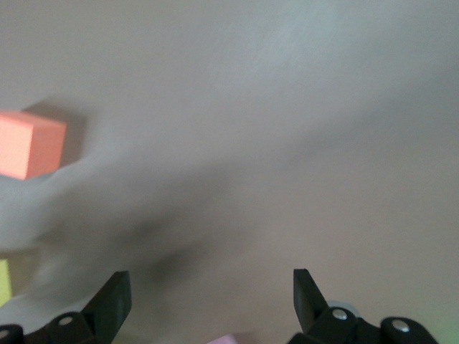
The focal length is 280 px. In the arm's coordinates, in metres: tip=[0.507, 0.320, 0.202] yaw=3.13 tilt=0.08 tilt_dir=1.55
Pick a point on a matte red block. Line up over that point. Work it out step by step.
Matte red block: at (31, 137)
Going straight down, the gripper lands at: (221, 188)
Error right in the image ≈ -0.198 m
Error up in the image ≈ 0.073 m
Image right, in the arm's axes = (cos(yaw), sin(yaw)) = (cos(3.13), sin(3.13)) = (-1.000, 0.012)
Image up, in the arm's axes = (-sin(yaw), cos(yaw)) = (-0.012, -1.000)
Move = error right · image right + error up · image up = -0.198 · (-1.000, 0.012) + 0.073 · (-0.012, -1.000) = (0.197, -0.075) m
New position = tip + move = (0.507, 0.320) + (0.197, -0.075) = (0.704, 0.245) m
Length of the move = √(0.197² + (-0.075)²) = 0.211 m
Already lined up (within 0.02 m)? 0.211 ≥ 0.02, so no
